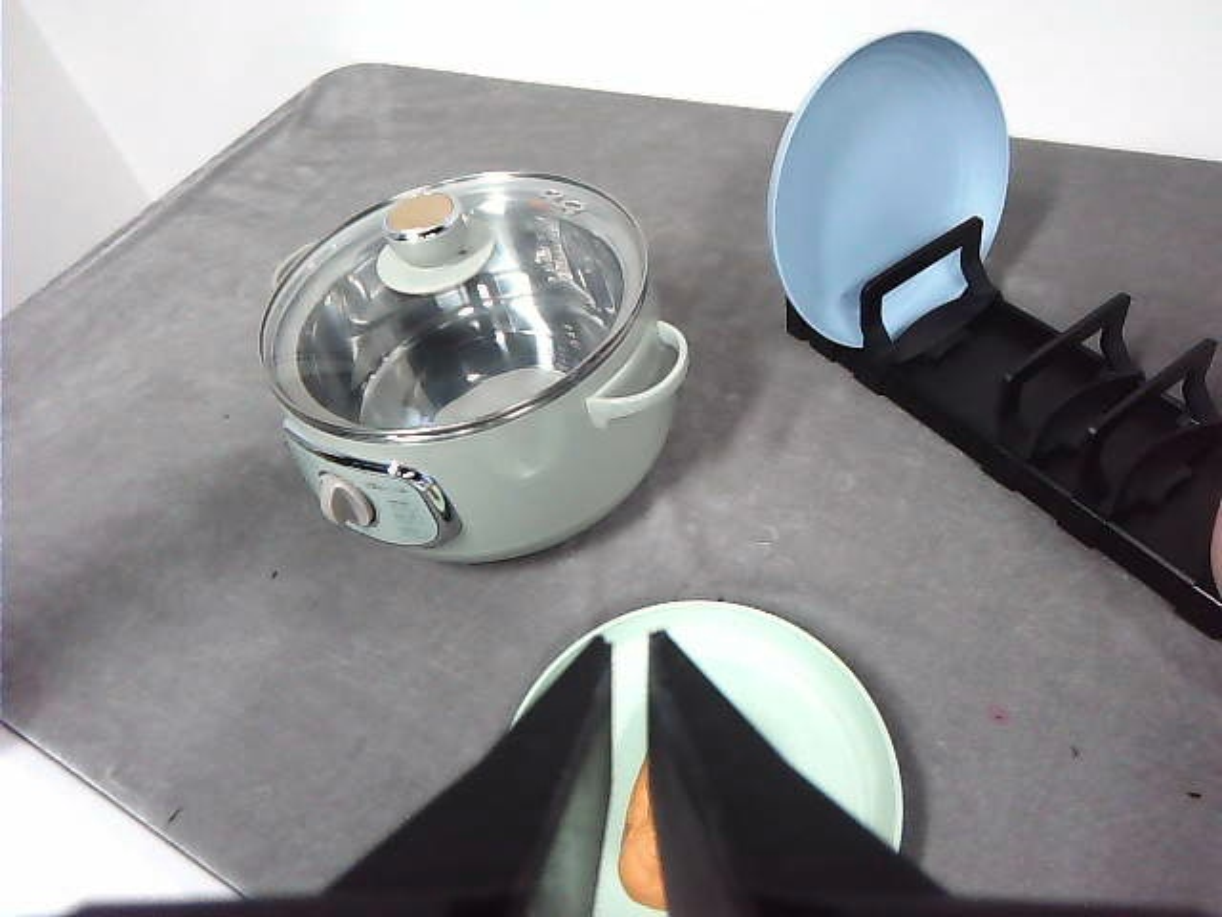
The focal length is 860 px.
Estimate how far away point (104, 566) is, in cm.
61.1
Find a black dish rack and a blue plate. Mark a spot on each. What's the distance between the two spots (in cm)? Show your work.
Black dish rack: pixel (1089, 434), depth ≈ 46.6 cm
Blue plate: pixel (892, 151), depth ≈ 58.6 cm
Offset across the image ≈ 20.6 cm
Depth offset = 58.6 − 46.6 = 12.0 cm
Distance = √(offset across the image² + depth offset²) = √(20.6² + 12.0²) = 23.8 cm
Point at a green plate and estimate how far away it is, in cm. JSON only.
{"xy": [787, 682], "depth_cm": 46.9}
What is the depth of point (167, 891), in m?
0.458
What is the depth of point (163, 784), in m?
0.498
